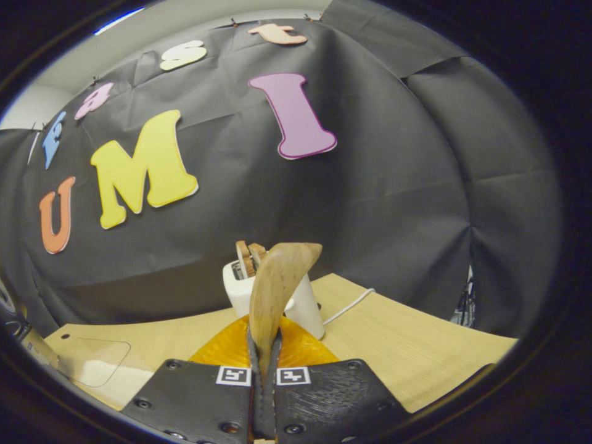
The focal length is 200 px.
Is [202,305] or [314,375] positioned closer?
[314,375]

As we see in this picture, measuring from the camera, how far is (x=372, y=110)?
50.8cm

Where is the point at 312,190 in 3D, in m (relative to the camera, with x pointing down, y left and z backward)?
(-0.095, -0.045, -0.529)

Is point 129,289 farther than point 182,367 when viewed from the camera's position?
Yes

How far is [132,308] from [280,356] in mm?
655

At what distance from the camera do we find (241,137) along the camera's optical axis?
48.2 cm

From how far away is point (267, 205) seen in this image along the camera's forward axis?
50.8 centimetres

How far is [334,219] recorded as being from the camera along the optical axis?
0.551 m

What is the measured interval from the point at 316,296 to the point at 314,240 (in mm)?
168

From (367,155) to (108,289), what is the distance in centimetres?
93.1

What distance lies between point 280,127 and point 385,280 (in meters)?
0.580

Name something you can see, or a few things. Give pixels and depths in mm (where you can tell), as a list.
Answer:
- table (412, 364)
- toaster (308, 308): 279 mm

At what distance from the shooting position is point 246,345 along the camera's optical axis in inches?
3.40

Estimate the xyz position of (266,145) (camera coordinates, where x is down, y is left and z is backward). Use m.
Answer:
(-0.228, 0.068, -0.492)

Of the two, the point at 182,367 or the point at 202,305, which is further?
the point at 202,305

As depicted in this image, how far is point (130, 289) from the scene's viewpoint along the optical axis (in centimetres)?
42.6

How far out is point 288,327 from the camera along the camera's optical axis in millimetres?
111

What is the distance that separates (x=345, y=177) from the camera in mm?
537
